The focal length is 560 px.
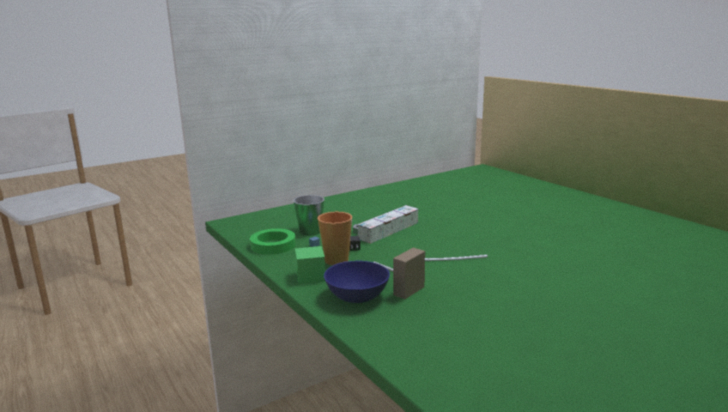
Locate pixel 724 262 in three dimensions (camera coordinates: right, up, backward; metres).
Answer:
(0.804, -0.125, -1.246)

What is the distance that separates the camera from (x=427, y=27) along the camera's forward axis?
73.91 inches

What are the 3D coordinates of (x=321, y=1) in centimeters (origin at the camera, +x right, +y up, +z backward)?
(-12.5, 60.2, -164.5)

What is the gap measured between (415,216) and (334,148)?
436 millimetres

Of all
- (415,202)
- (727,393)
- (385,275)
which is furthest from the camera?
(415,202)

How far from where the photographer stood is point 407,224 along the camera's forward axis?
1.48 metres

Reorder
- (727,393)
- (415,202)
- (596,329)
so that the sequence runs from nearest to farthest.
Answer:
(727,393) < (596,329) < (415,202)

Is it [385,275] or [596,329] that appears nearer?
[596,329]

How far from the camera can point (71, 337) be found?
234.2 centimetres

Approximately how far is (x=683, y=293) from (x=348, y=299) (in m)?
0.67

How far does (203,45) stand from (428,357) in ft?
3.39

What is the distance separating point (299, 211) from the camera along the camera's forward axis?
1421mm

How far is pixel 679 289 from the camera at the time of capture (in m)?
1.13

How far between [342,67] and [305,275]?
2.647 ft

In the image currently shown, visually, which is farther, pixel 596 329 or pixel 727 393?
pixel 596 329

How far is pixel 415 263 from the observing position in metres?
1.11

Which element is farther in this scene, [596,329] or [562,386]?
[596,329]

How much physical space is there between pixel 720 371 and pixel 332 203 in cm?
107.7

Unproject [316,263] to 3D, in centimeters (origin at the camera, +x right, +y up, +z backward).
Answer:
(-10.0, -12.0, -117.5)

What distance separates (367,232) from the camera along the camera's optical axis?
138.2 centimetres

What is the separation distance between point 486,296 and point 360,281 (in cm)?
25.8

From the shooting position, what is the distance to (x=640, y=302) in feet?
3.54

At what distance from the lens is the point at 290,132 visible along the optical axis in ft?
5.58
